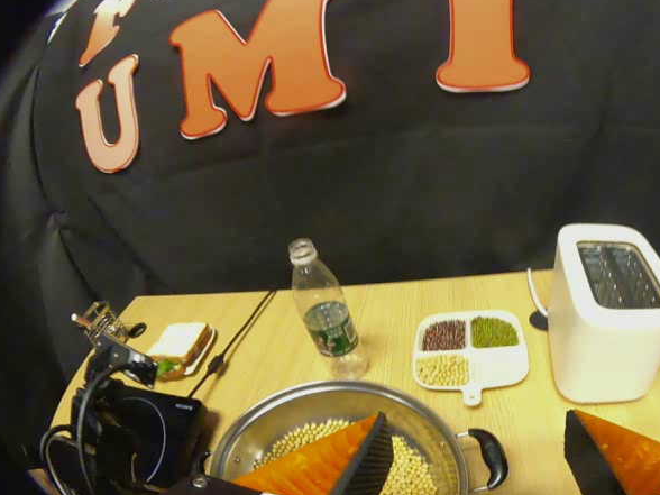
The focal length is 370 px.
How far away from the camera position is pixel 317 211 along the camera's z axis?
2.143ft

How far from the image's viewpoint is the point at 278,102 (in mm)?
543

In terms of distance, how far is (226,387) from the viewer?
1.821 ft

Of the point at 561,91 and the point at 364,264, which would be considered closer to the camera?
the point at 561,91

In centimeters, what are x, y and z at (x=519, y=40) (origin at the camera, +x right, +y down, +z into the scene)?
(22.8, -34.2, 38.1)

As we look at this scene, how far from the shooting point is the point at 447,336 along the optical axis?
0.50 metres

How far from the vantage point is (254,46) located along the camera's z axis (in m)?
0.49

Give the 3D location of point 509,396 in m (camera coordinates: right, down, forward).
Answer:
(0.204, 0.211, 0.363)

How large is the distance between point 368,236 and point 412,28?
407 mm

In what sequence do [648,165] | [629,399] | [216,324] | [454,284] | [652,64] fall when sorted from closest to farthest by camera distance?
[629,399] → [652,64] → [648,165] → [454,284] → [216,324]

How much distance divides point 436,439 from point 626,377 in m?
0.21

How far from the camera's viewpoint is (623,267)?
11.25 inches

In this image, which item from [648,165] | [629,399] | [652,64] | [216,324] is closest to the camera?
[629,399]

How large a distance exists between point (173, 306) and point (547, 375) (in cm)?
88.1

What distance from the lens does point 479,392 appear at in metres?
0.37

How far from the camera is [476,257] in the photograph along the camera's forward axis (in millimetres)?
612

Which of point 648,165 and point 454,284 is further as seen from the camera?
point 454,284

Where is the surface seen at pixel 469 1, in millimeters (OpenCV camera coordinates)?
(146, -400, 371)

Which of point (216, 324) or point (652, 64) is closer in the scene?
point (652, 64)

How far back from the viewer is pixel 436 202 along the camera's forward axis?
57.2 cm

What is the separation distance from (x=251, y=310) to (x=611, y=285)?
67.4 cm

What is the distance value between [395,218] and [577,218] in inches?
12.56

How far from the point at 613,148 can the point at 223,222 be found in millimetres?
731
